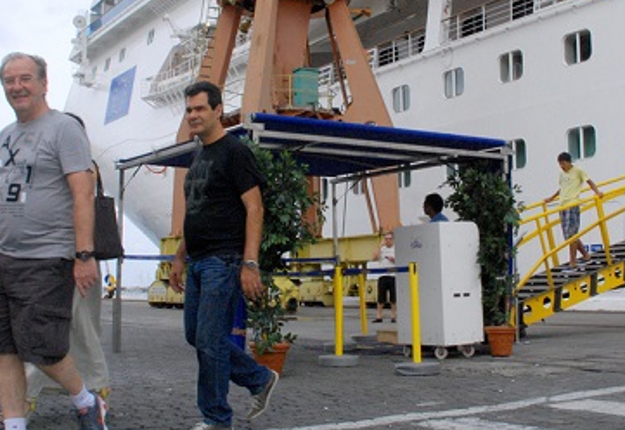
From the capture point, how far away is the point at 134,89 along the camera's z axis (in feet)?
124

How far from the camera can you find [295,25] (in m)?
20.0

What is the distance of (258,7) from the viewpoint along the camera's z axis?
19306mm

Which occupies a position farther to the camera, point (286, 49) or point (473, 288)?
point (286, 49)

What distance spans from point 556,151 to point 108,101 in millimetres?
26843

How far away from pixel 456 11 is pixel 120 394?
19.1 meters

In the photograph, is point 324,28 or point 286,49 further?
point 324,28

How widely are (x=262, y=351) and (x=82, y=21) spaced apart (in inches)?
1553

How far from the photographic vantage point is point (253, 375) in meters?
4.95

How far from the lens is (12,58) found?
417 cm

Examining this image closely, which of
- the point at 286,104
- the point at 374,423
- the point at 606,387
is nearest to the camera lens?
the point at 374,423

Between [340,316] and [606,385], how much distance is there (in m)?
2.62

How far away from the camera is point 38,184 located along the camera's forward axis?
4093 mm

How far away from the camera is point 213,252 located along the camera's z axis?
15.2 feet

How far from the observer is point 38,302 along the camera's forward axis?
397cm

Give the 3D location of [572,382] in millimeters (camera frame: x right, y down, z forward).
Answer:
(1995, 1281, 6876)

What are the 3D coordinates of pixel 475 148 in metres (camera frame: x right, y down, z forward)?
(1.74, -0.71, 9.48)

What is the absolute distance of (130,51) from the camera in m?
39.8

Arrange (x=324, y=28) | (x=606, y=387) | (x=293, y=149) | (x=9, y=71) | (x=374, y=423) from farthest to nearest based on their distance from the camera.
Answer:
(x=324, y=28)
(x=293, y=149)
(x=606, y=387)
(x=374, y=423)
(x=9, y=71)

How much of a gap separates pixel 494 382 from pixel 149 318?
13.6m

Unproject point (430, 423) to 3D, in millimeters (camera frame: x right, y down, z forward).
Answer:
(674, 1191, 5142)

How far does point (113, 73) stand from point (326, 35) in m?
16.7

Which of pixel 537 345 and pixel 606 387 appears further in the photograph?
pixel 537 345
